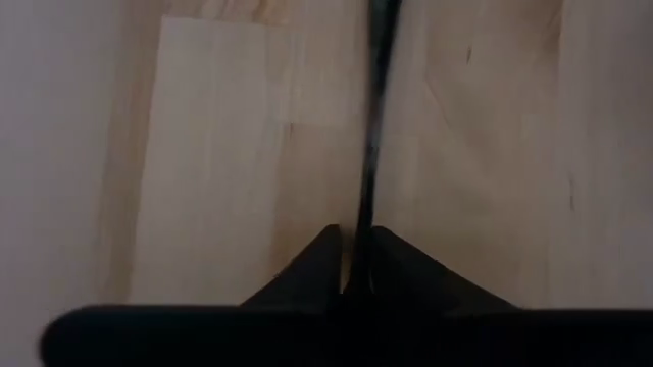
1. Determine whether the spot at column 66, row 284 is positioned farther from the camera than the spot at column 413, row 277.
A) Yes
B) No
A) Yes
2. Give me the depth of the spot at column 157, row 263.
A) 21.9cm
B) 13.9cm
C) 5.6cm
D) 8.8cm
D) 8.8cm
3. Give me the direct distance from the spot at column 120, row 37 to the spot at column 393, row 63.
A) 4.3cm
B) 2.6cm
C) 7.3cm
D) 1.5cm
C) 7.3cm
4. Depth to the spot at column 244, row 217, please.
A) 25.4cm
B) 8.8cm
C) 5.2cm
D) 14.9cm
B) 8.8cm
